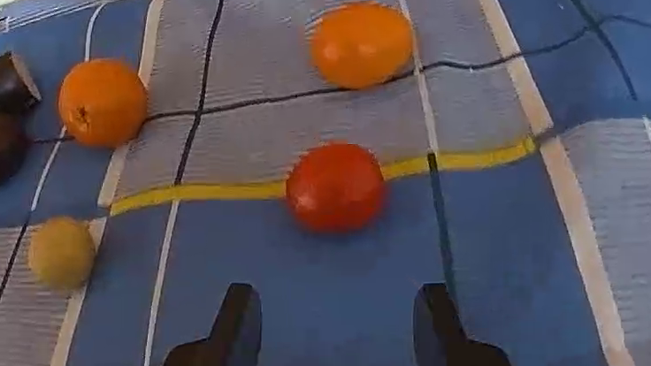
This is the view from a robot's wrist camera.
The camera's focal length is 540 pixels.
In pixel coordinates where y counts downward from the top row, which of the tomato near <335, 188> or the small orange near <99, 96> has the larger y value?
The tomato
If a card slides sideways across the lens and the small orange near <99, 96> is still visible after the tomato near <335, 188> is hidden, which side did the card come from, left or right?
Right
Does the tomato near <335, 188> sit sideways between the small orange near <99, 96> and the image's right edge?
Yes
